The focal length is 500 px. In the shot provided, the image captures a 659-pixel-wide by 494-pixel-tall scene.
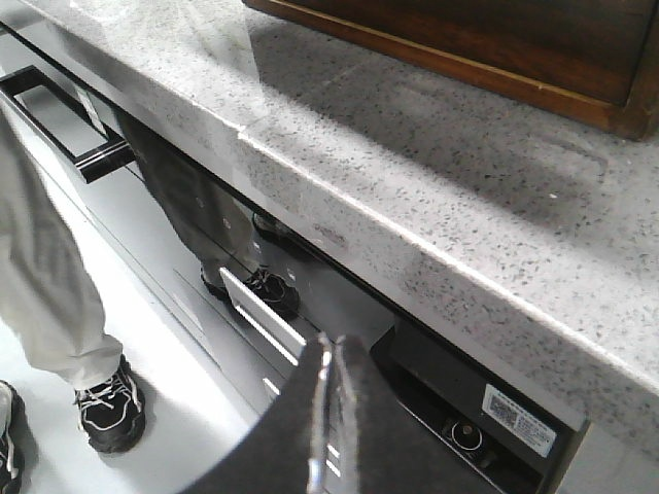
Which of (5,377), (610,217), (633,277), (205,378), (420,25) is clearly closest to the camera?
(633,277)

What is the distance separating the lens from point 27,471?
1.11m

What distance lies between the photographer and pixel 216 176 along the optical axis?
0.43m

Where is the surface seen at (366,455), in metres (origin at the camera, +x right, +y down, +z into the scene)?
(0.004, 0.030, 0.070)

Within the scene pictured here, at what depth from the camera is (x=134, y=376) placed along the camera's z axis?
4.064 feet

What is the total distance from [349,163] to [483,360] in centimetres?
12.1

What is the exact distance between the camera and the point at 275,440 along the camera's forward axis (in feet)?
0.24

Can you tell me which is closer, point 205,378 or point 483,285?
point 483,285

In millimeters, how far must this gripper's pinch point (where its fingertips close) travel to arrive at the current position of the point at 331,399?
24

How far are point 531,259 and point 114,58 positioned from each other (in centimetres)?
35.9

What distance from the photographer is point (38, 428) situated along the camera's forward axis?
1.18m

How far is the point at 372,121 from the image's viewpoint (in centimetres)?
29.0

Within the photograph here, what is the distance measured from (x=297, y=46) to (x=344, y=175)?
0.532 feet

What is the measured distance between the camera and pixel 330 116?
0.986 feet

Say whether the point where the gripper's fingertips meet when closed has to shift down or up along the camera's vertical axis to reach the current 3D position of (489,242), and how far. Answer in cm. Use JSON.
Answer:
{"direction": "up", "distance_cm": 2.9}

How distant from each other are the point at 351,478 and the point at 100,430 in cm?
115.8

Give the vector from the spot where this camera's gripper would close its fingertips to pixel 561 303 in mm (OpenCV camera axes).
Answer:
(83, -7, 70)

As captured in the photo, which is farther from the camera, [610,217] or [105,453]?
[105,453]

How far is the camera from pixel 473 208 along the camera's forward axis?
0.23 meters

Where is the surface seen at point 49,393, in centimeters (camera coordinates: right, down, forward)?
(-69.4, 38.6, 124.5)

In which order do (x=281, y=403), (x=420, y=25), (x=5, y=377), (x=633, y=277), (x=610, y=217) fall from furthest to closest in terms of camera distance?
(x=5, y=377) > (x=420, y=25) > (x=610, y=217) > (x=633, y=277) > (x=281, y=403)

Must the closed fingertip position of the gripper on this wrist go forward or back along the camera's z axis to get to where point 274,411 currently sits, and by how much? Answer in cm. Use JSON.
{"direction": "back", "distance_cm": 3.4}

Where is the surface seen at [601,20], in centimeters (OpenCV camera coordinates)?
(12.0, -9.6, 22.7)

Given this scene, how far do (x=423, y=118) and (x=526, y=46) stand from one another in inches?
2.46

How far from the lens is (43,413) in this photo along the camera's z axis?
1210mm

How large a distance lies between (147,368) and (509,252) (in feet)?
3.96
